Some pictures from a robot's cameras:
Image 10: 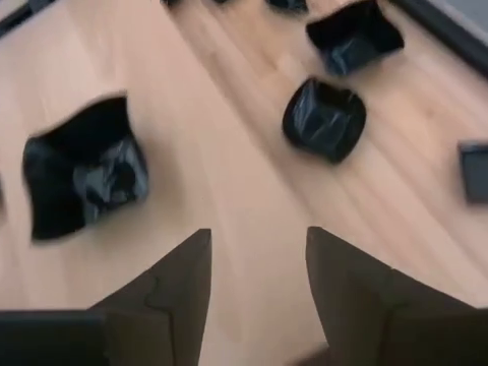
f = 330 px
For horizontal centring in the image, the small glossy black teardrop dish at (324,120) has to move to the left.
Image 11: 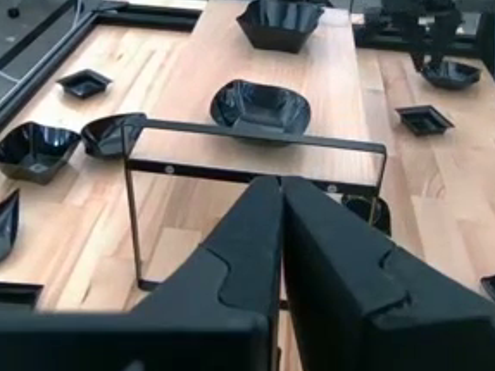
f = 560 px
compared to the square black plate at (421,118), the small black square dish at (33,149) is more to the left in this shot.
